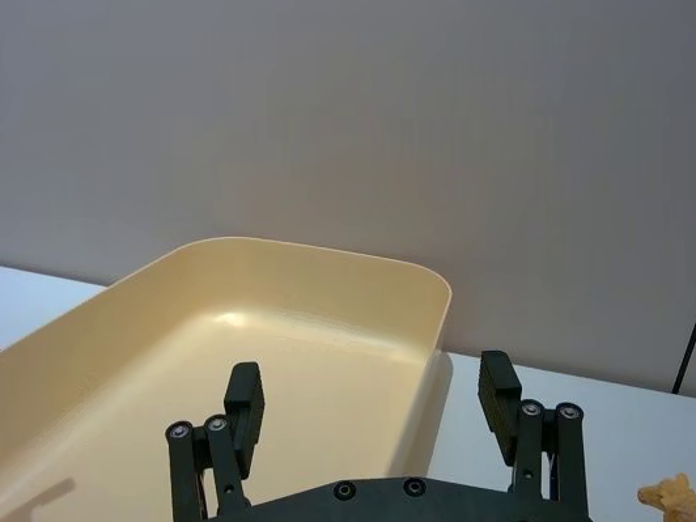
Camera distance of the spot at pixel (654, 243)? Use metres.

0.357 metres

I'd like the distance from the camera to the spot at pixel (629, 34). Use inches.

12.2 inches

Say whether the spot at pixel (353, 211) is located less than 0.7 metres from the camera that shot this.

yes

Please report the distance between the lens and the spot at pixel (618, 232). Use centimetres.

36.3 centimetres

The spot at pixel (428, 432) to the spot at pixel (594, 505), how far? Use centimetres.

11.3 centimetres

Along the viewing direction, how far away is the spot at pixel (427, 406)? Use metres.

0.386 metres

